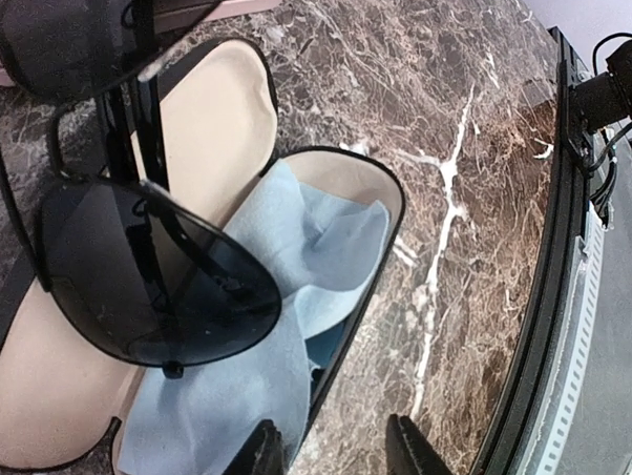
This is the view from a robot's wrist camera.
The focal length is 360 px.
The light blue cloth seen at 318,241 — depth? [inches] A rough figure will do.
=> 5 inches.
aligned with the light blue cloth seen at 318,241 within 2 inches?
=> Yes.
